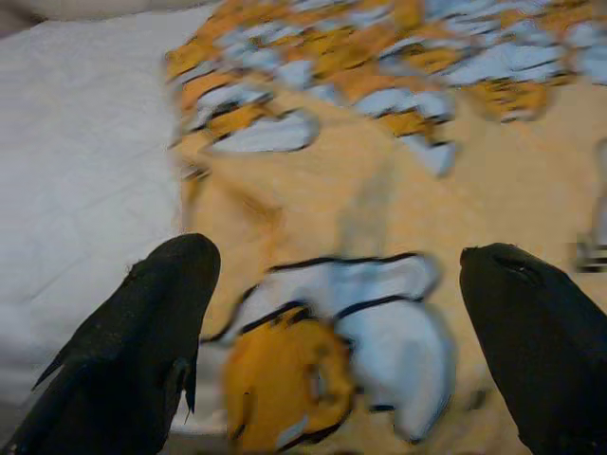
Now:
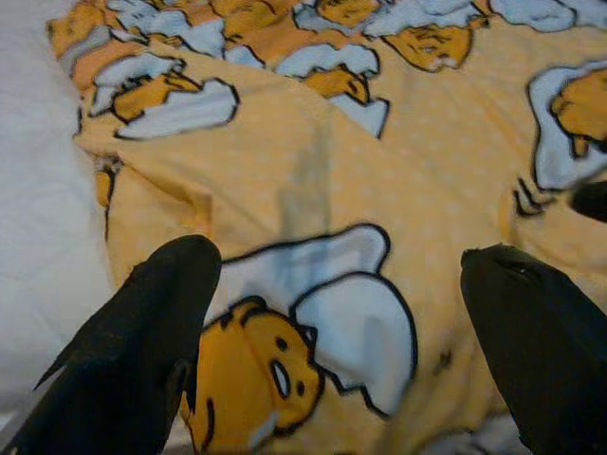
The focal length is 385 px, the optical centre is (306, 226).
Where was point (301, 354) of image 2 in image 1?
[337, 365]
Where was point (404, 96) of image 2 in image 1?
[471, 142]
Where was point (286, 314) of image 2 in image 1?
[330, 325]
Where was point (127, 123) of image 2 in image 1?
[217, 141]
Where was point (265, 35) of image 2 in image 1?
[347, 76]
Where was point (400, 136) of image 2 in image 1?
[462, 178]
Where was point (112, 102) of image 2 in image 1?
[207, 122]
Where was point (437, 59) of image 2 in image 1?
[509, 111]
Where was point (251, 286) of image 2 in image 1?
[302, 294]
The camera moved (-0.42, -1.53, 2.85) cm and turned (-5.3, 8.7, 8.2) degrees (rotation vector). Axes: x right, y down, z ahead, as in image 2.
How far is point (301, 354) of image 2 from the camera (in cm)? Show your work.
In image 1: (337, 365)
Lens distortion: small
Corrected for the turn = (337, 365) rotated by (5.3, -8.7, -8.2) degrees = (295, 324)
Disparity in y = 324 - 354 = -30 px
Pixels from centre = 324 - 226 = 98 px
Depth = (focal length × move down - pixels from centre × move ahead) / disparity = (385 × (-1.53) - 98 × 2.85) / (-30) = (-589.05 - 279.3) / (-30) = -868.35 / (-30) = 28.9 cm
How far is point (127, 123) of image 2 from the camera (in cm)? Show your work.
In image 1: (217, 141)
Lens distortion: small
Corrected for the turn = (217, 141) rotated by (5.3, -8.7, -8.2) degrees = (135, 116)
Disparity in x = 135 - 127 = 8 px, too small to triangulate
Depth ≈ 42.8 cm
